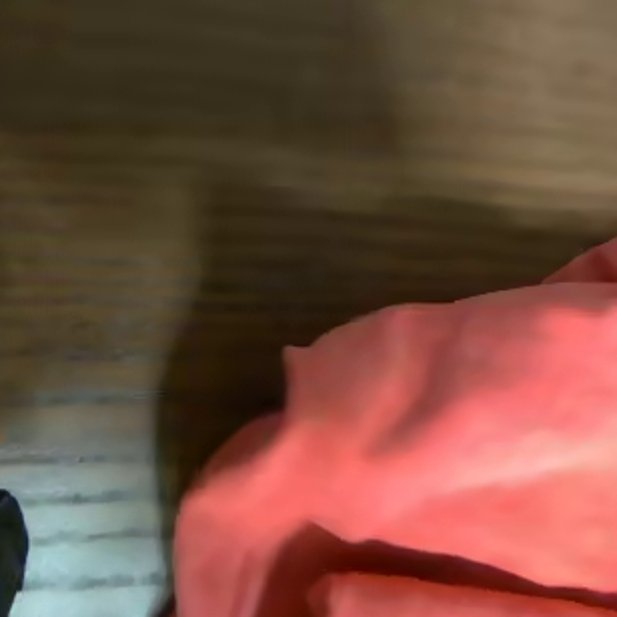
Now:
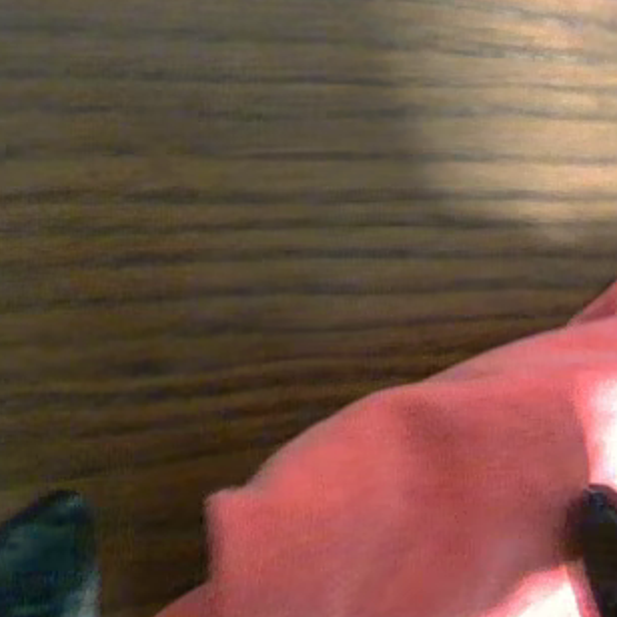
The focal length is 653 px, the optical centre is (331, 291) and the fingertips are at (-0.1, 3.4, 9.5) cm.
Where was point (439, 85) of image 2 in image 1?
[436, 103]
